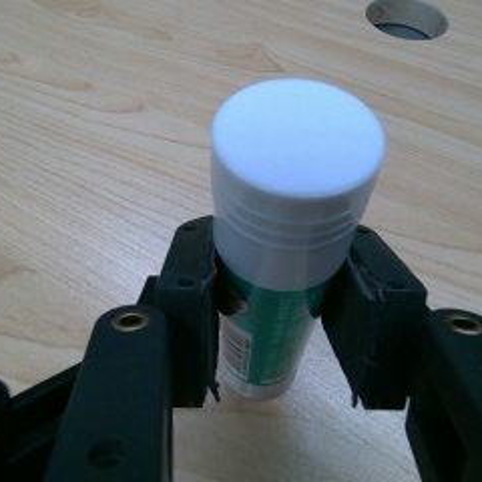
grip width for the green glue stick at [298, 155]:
2.4 cm
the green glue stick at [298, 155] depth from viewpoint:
6.4 cm
